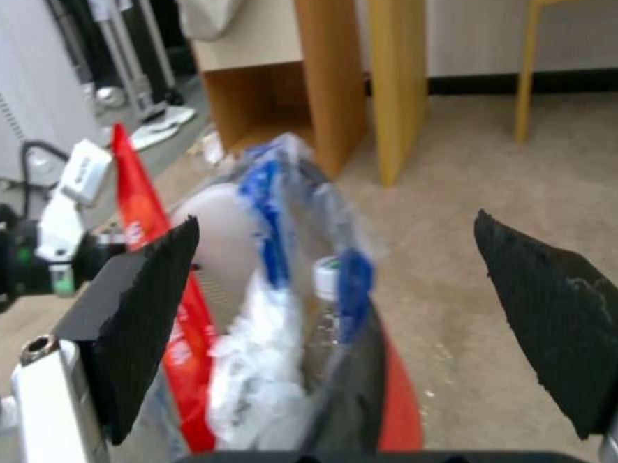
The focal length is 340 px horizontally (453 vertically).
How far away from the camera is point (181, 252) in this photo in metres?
0.113

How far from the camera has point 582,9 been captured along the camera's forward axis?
92.2 cm

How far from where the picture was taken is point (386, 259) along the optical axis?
741mm

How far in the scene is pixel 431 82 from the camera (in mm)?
1205

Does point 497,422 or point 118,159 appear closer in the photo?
point 118,159

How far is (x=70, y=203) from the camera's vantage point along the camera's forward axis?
283 mm

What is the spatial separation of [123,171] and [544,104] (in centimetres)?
112.9

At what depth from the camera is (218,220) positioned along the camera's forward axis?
272mm

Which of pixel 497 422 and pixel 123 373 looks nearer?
pixel 123 373

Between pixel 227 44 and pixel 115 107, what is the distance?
1672 mm

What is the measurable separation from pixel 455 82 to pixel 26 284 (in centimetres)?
122.6

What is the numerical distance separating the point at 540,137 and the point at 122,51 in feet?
5.970

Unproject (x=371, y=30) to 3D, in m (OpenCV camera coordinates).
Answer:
(0.143, -0.345, 0.774)

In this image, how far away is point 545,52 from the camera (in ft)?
3.289

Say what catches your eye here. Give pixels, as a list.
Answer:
- bin (388, 390)

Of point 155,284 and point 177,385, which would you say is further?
point 177,385

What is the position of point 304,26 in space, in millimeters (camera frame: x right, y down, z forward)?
(-10, -373, 821)

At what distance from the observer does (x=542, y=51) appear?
3.300 ft
